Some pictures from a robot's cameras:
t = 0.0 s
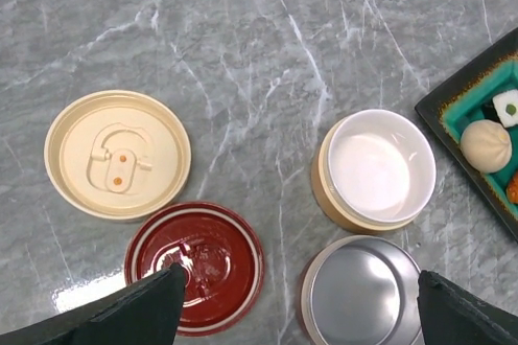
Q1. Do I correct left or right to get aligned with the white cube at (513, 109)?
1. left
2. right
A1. 2

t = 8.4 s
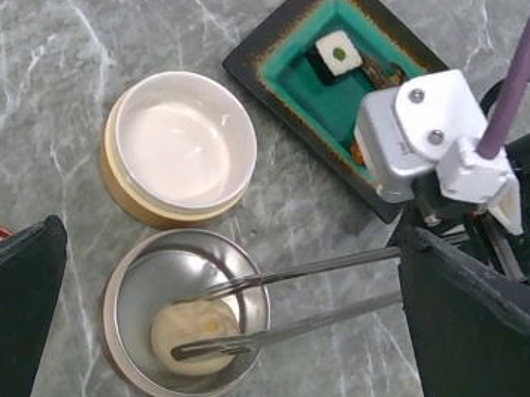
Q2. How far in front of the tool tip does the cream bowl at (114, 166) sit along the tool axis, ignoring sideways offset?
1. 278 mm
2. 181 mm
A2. 2

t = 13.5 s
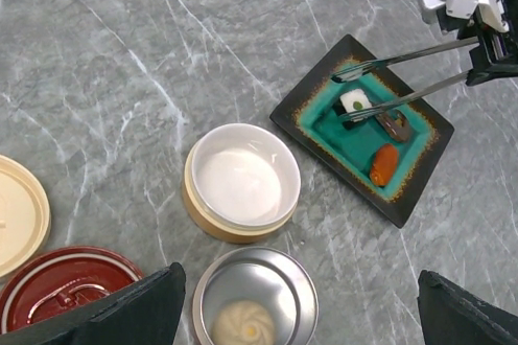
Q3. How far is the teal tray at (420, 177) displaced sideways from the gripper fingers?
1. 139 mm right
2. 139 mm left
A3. 1

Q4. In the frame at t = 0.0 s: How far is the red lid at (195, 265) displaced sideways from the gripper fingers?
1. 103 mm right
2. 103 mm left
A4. 2

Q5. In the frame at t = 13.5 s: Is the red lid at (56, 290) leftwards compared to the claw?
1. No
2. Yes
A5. 2

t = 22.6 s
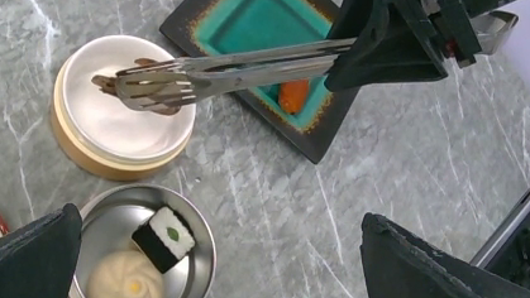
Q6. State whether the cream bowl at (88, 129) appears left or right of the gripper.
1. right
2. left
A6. 2

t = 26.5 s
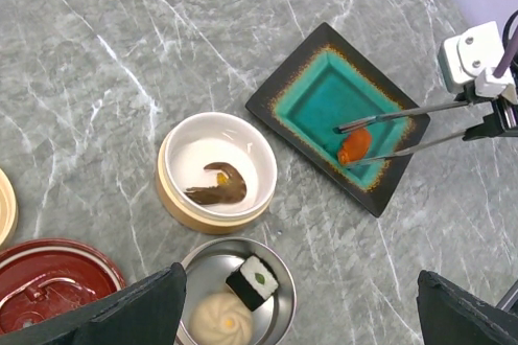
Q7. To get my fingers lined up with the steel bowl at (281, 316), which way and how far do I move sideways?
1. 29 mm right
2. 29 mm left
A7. 2

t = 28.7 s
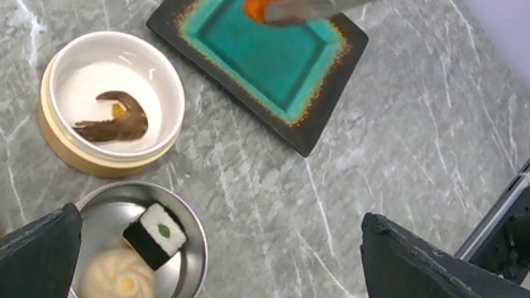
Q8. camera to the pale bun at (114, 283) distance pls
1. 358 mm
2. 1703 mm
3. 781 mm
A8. 1

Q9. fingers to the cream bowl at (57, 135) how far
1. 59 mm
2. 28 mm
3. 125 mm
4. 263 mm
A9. 4

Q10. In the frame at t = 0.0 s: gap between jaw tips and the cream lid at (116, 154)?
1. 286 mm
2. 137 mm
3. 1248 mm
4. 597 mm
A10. 1

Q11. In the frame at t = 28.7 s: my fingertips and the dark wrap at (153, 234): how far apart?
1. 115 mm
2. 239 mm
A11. 2

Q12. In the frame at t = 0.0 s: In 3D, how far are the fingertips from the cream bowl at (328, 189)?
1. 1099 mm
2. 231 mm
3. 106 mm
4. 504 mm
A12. 2

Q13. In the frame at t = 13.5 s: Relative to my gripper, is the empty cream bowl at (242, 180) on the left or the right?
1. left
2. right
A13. 1

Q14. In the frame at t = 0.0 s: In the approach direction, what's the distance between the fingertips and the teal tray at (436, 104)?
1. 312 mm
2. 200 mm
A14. 1

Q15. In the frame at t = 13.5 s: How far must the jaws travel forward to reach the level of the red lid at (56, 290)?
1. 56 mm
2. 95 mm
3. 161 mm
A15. 2

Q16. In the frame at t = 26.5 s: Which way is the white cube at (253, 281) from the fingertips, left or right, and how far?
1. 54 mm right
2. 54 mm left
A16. 2

